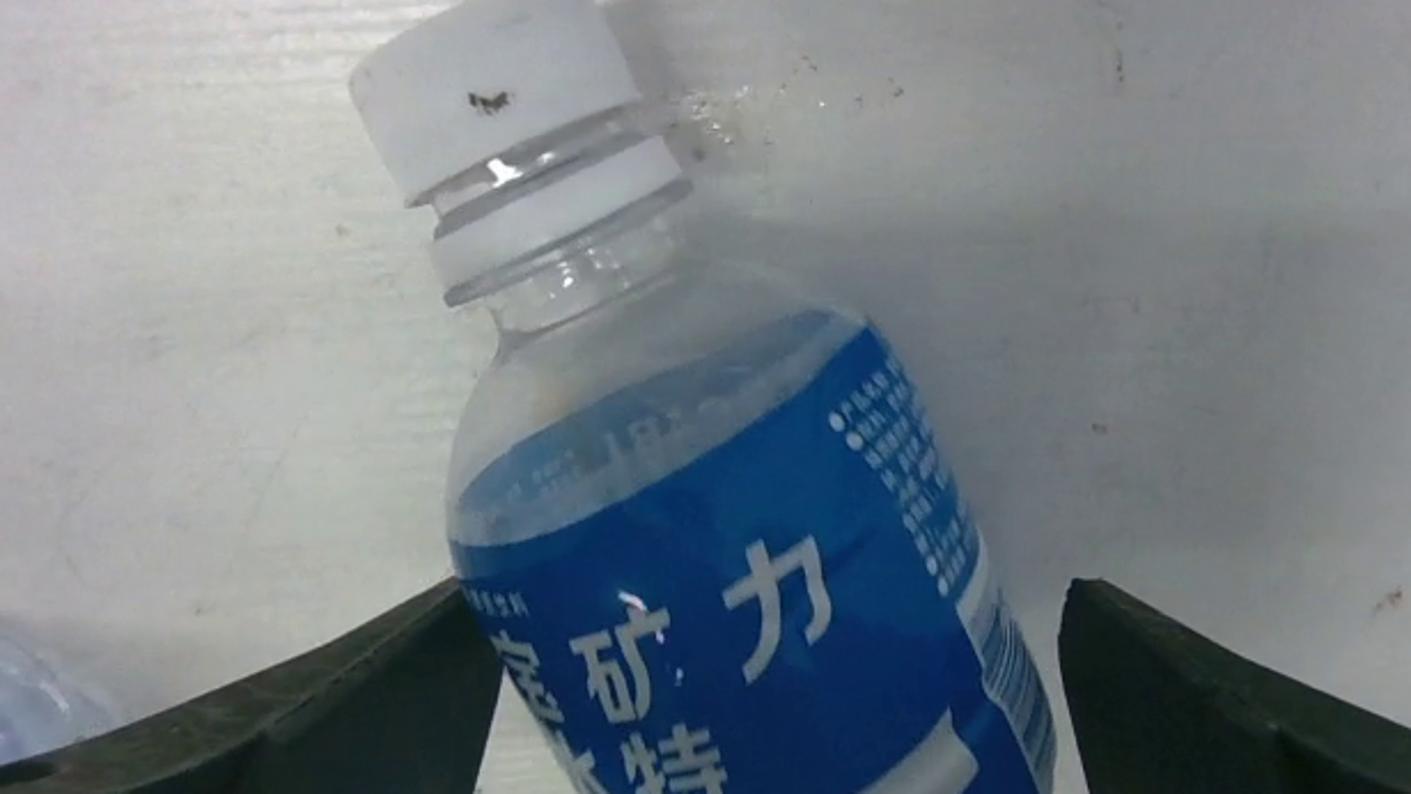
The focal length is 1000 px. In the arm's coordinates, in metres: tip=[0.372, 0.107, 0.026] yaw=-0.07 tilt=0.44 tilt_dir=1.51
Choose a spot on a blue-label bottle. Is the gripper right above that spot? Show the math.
Blue-label bottle: pixel (753, 696)
Where the gripper would land: (780, 586)
Error right in the image: about -0.003 m
Error up in the image: about 0.012 m (as if seen from straight overhead; perspective puts the point's pixel below the landing spot)
Image right, in the arm's axes = (cos(yaw), sin(yaw)) = (cos(-0.07), sin(-0.07)) = (0.998, -0.070)
Image up, in the arm's axes = (-sin(yaw), cos(yaw)) = (0.070, 0.998)
Move = error right * image right + error up * image up = -0.003 * (0.998, -0.070) + 0.012 * (0.070, 0.998) = (-0.002, 0.012) m
New position = tip + move = (0.372, 0.107) + (-0.002, 0.012) = (0.370, 0.119) m
Length of the move = sqrt((-0.002)^2 + 0.012^2) = 0.012 m
Lined up (within 0.02 m)? 0.012 < 0.02, so yes
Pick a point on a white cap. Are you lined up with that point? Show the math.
White cap: pixel (489, 81)
Where the gripper would land: (780, 586)
Error right in the image: about -0.034 m
Error up in the image: about 0.071 m
Image right, in the arm's axes = (cos(yaw), sin(yaw)) = (cos(-0.07), sin(-0.07)) = (0.998, -0.070)
Image up, in the arm's axes = (-sin(yaw), cos(yaw)) = (0.070, 0.998)
Move = error right * image right + error up * image up = -0.034 * (0.998, -0.070) + 0.071 * (0.070, 0.998) = (-0.029, 0.073) m
New position = tip + move = (0.372, 0.107) + (-0.029, 0.073) = (0.343, 0.180) m
Length of the move = sqrt((-0.029)^2 + 0.073^2) = 0.079 m
Lined up (within 0.02 m)? 0.079 >= 0.02, so no
